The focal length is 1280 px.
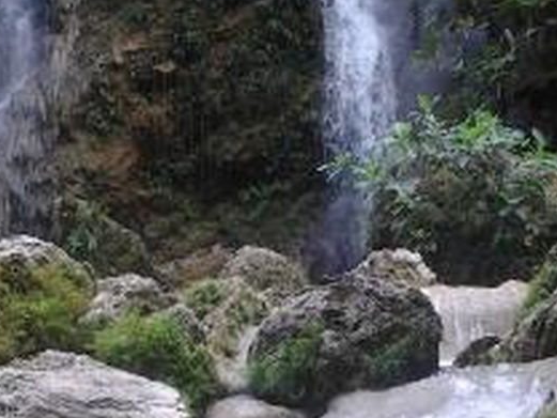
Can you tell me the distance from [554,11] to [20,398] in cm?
570

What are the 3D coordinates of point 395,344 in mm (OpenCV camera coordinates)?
(591, 689, 6494)

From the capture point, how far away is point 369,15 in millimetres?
11144

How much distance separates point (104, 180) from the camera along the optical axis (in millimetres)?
11177

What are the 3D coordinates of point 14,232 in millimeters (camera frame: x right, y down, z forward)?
(-2047, 183, 9992)

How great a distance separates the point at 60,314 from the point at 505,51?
15.9 feet

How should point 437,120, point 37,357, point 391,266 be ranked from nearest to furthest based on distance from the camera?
point 37,357
point 391,266
point 437,120

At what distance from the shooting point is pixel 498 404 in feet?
19.0

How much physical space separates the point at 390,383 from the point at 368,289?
512mm

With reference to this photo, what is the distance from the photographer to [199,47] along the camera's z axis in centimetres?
1171

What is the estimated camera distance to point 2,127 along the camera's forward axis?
1086cm

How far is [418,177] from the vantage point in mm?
8840

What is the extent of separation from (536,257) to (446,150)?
105cm

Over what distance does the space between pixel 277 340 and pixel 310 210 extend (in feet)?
11.8

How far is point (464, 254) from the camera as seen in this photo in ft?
27.4

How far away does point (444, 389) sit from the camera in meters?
6.05

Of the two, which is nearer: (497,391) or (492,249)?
(497,391)

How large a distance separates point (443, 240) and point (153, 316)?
2.56 meters

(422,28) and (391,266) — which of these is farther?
(422,28)

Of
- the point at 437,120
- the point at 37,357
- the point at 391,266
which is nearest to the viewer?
the point at 37,357

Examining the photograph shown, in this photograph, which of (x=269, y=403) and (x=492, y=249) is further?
(x=492, y=249)

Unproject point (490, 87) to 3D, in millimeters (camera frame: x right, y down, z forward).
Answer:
(1650, -950, 9997)

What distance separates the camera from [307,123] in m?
11.1
